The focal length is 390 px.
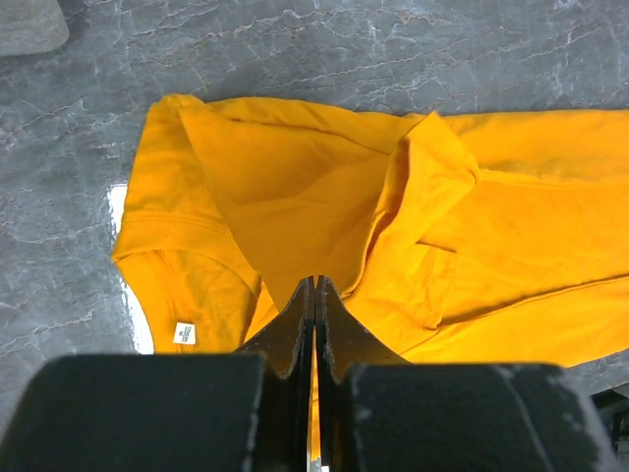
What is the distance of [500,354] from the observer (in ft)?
1.213

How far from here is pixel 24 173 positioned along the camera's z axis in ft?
0.743

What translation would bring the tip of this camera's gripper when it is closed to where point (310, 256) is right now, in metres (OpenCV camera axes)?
(-0.004, -0.008, 0.080)

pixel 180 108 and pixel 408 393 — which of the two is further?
pixel 180 108

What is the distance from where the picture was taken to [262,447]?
3.8cm

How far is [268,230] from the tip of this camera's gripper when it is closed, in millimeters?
101

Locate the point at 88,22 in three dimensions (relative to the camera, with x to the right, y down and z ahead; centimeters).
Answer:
(-13.6, -12.7, 22.4)

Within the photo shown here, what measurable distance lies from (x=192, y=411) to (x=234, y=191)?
22.7cm

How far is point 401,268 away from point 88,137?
23.2 cm

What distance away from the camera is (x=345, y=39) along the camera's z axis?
0.275 metres

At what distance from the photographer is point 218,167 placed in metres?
0.246

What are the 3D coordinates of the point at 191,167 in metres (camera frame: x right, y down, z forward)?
(-0.084, -0.046, 0.251)

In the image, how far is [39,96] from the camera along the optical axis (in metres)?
0.223

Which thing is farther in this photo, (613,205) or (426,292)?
(613,205)

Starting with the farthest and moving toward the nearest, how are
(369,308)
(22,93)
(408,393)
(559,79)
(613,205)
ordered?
(613,205), (559,79), (369,308), (22,93), (408,393)

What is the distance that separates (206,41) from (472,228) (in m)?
0.248

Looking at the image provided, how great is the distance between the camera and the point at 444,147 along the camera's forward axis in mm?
229

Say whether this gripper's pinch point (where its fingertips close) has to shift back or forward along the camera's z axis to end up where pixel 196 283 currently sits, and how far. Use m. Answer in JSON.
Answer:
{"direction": "forward", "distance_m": 0.115}

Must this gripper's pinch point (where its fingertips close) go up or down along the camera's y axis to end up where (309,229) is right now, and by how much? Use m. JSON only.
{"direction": "up", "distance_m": 0.024}

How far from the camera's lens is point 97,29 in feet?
0.743

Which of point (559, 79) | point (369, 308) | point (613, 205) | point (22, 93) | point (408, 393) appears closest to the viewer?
point (408, 393)

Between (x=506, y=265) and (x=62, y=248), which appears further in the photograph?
(x=506, y=265)

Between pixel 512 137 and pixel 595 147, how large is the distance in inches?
4.02

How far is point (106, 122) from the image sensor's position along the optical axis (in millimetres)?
236

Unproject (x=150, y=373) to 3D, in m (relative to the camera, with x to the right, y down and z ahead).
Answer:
(-0.014, 0.012, 0.033)

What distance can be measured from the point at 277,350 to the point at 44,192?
0.738 feet

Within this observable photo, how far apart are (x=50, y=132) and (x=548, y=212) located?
1.310 feet
